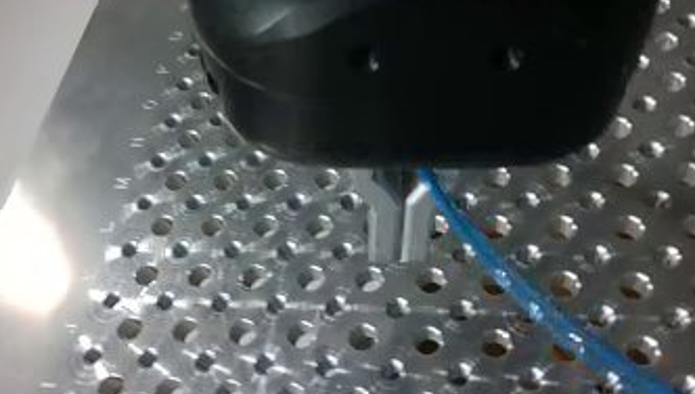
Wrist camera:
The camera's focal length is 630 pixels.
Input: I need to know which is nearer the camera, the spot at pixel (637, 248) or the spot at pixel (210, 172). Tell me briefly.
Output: the spot at pixel (637, 248)
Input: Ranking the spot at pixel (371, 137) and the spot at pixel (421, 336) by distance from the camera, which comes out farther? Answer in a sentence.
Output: The spot at pixel (421, 336) is the farther one.
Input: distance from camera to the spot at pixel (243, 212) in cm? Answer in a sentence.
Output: Its depth is about 23cm.
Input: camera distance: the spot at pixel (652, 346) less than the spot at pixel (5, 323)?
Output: yes
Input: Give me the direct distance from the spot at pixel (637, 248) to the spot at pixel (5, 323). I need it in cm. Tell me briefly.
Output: Looks like 21cm.
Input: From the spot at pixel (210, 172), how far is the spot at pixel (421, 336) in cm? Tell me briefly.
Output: About 10cm apart.
